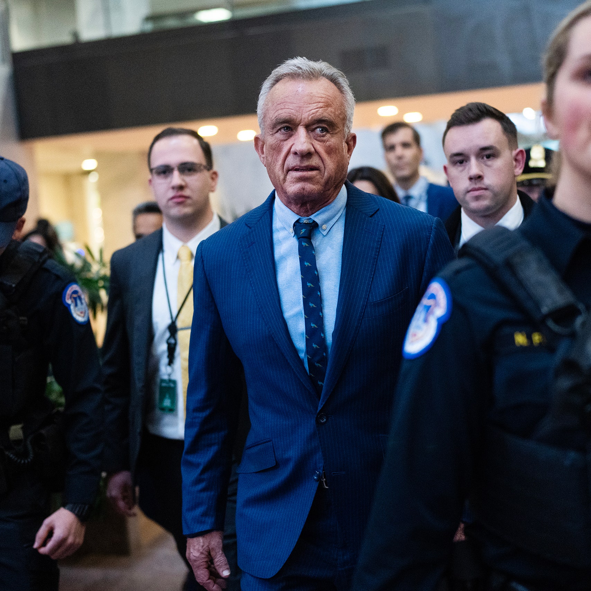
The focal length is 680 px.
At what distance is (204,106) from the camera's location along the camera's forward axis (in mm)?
7543

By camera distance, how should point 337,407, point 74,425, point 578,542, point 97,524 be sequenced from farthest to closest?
point 97,524 > point 74,425 > point 337,407 > point 578,542

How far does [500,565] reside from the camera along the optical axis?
994 millimetres

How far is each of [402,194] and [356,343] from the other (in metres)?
2.75

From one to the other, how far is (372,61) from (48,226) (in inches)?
150

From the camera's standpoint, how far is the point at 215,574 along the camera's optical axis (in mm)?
1736

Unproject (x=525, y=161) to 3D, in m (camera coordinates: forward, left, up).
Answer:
(2.72, -0.91, 0.53)

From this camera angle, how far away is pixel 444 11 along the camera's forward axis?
6539 millimetres

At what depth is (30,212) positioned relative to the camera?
28.3ft

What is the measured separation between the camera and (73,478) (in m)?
2.07

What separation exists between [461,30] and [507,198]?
15.9ft

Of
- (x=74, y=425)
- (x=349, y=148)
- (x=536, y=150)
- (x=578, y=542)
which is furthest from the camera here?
(x=536, y=150)

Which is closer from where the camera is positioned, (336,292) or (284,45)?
(336,292)

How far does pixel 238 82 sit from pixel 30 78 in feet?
9.06

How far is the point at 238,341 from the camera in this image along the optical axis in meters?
1.61

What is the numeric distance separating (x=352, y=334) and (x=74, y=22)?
25.3 ft

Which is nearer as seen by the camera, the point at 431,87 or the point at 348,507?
the point at 348,507

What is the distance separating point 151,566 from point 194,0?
6.00 meters

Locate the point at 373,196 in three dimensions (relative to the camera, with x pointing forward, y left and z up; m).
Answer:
(1.73, -0.20, 0.25)

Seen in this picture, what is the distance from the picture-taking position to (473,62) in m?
6.61

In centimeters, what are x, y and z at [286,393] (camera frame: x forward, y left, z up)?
(152, 2, -22)

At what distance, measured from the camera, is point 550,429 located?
2.96ft
